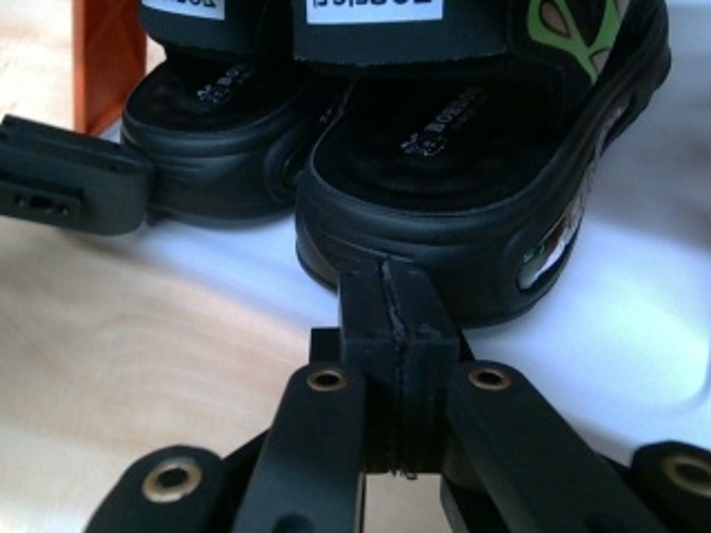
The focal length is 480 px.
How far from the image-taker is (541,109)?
0.114 m

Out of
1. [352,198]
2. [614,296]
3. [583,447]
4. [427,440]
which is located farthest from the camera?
[614,296]

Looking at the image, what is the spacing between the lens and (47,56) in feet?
0.953

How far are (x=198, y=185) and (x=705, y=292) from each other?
0.468 ft

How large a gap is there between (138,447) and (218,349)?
0.110 ft

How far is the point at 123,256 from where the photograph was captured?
174 millimetres

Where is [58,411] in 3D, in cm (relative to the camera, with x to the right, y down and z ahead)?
(-8.7, 4.3, 13.8)

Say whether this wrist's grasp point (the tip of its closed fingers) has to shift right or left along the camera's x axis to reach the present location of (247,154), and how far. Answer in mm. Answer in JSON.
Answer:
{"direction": "left", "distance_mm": 38}

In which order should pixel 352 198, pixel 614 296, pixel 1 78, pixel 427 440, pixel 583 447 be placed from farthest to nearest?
1. pixel 1 78
2. pixel 614 296
3. pixel 352 198
4. pixel 427 440
5. pixel 583 447

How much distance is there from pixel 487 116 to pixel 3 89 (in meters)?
0.287

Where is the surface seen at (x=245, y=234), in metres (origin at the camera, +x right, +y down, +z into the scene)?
(-0.037, -0.011, 0.160)

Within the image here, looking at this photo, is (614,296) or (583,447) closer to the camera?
(583,447)

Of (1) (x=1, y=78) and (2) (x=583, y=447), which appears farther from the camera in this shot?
(1) (x=1, y=78)

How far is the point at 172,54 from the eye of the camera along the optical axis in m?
0.174

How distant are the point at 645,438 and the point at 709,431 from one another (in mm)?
12

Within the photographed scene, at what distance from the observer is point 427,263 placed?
0.095m

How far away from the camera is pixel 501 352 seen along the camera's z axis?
0.113 m

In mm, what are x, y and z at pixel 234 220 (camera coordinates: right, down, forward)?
(-41, -15, 162)

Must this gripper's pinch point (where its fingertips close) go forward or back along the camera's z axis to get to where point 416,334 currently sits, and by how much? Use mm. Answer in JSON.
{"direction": "back", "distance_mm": 40}

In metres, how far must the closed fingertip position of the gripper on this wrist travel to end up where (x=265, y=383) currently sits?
0.047

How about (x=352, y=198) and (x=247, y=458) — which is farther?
(x=352, y=198)

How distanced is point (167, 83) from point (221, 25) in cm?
3.3

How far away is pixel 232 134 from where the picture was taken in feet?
0.469

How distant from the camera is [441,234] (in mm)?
93

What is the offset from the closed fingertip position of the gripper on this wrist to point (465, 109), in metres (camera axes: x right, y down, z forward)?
(0.023, -0.047, 0.014)

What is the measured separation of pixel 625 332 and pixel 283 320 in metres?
0.091

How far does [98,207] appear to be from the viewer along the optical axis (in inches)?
5.54
